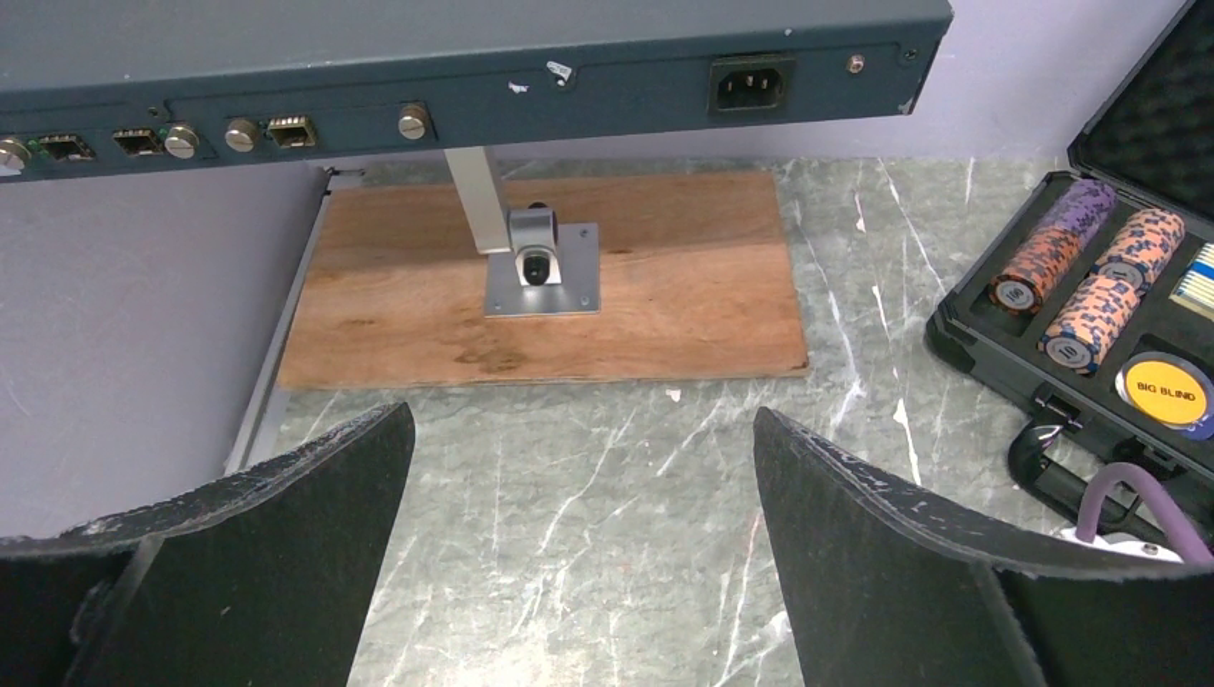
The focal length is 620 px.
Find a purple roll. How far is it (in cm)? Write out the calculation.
Pixel: (1081, 211)
Endpoints: (1060, 196), (1098, 227)
Apparent size = sqrt((1098 - 1060)^2 + (227 - 196)^2) = 49 px
Real size ≈ 3.7 cm
Depth = focal length * real size / apparent size = 620 * 3.7 / 49 = 46.8 cm
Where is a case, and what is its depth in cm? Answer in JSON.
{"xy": [1140, 149], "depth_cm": 51.2}
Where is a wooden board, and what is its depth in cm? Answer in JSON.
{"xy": [697, 321], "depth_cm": 52.2}
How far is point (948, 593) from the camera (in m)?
0.07
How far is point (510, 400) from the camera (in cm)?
50.8
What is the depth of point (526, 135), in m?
0.25
